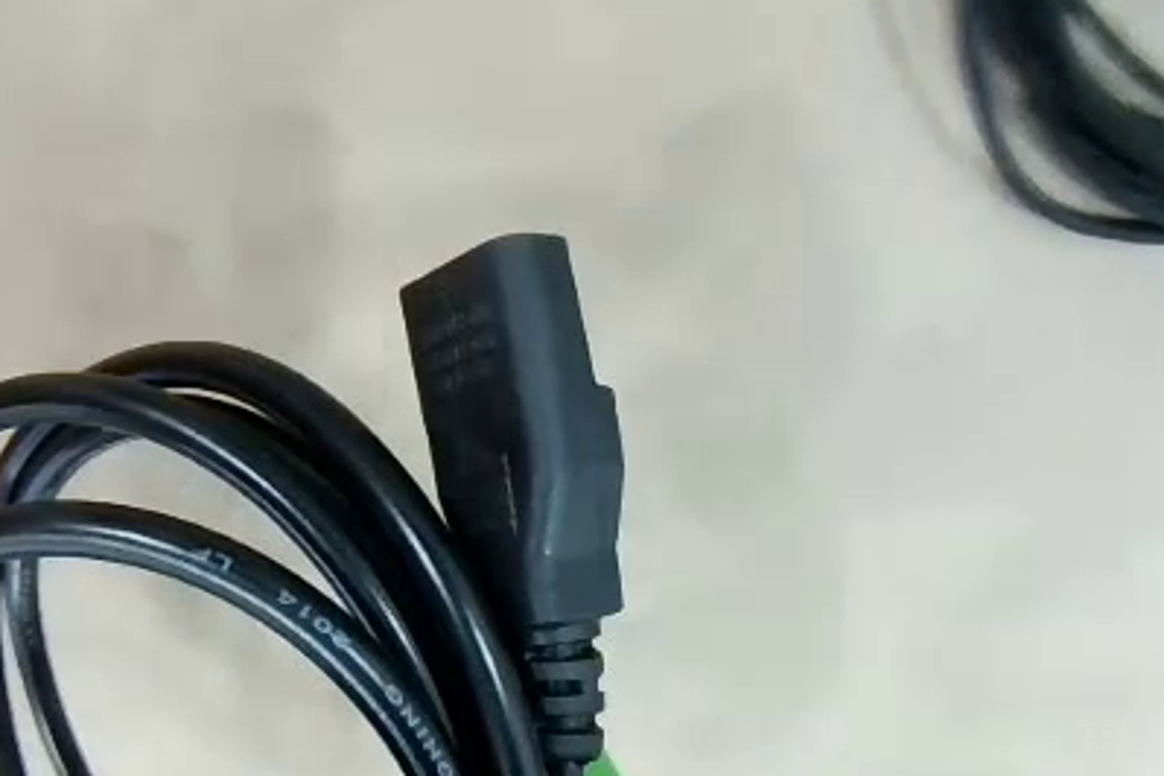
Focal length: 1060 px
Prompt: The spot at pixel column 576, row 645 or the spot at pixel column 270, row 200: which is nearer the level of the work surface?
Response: The spot at pixel column 270, row 200

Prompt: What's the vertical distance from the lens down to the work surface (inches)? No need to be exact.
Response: Approximately 8 inches

